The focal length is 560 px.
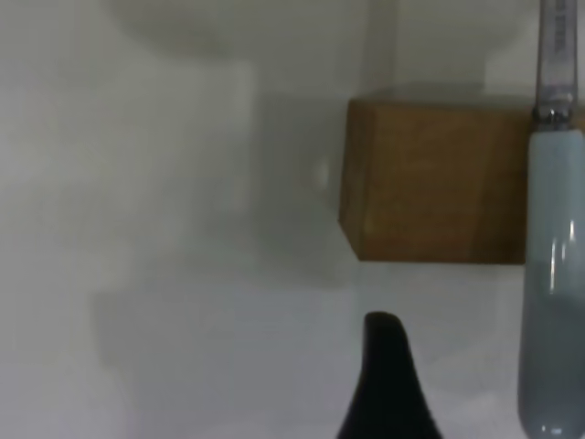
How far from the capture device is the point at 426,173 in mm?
151

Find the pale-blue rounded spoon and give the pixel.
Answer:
(552, 302)

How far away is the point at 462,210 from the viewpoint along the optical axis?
155 millimetres
